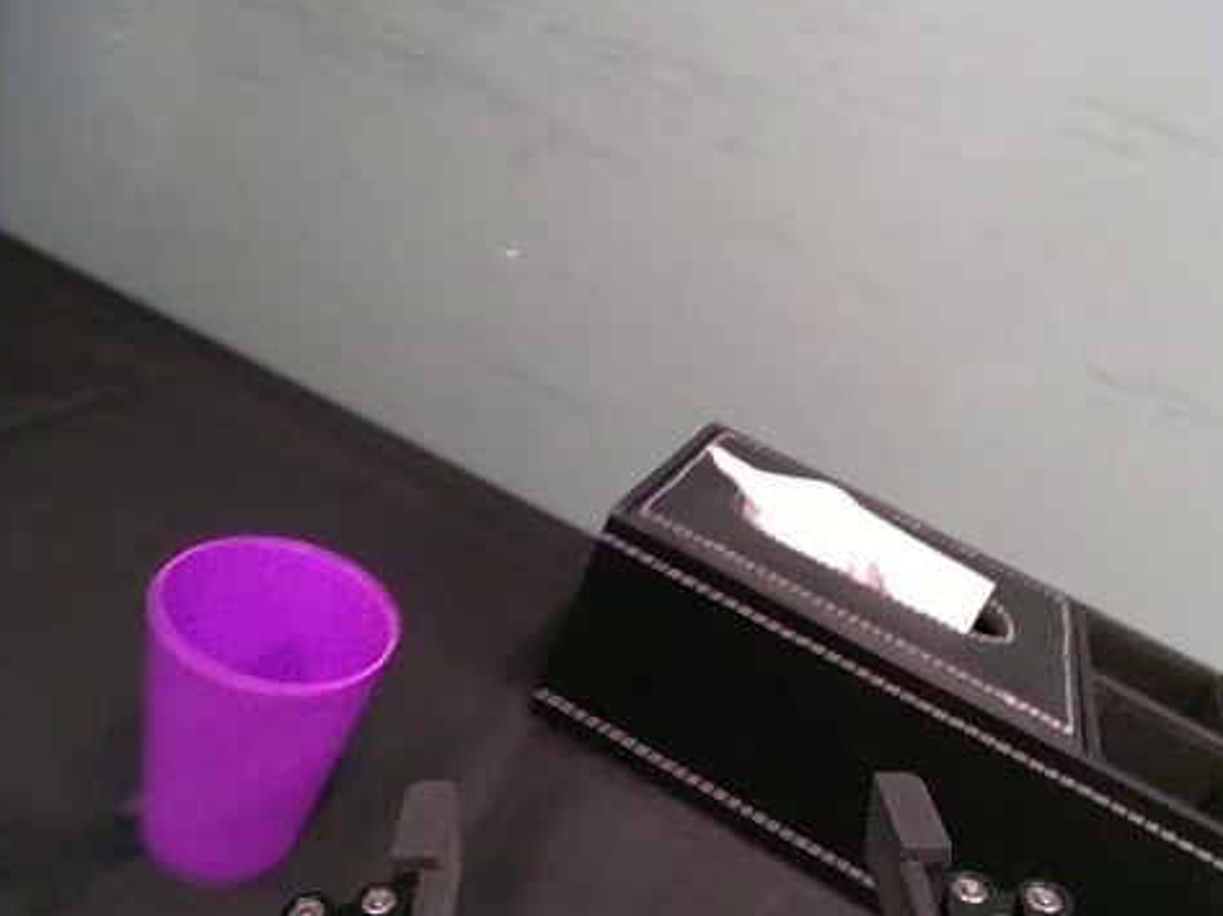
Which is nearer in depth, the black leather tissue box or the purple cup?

purple cup

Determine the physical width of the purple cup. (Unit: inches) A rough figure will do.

2

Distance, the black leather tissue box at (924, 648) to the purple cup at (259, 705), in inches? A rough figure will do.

8

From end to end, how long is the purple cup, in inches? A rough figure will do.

4

